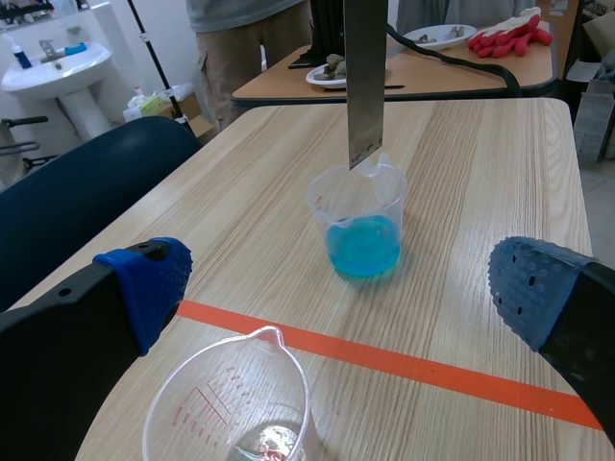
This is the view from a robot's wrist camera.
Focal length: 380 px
Q: If arms enter from the left and right edges of the photo and the nearer arm always does the grasp, should the right arm take the plate located at (436, 33)?
A: no B: yes
A: B
Q: For someone facing the camera, would it be right to tell them the blue liquid located at (363, 249) is on their left compared to the strip located at (560, 405)?
A: yes B: no
A: B
Q: Where should a robot be, left or right of the strip located at (560, 405), to push it away from the side edge of the picture it's nearest?
A: right B: left
A: A
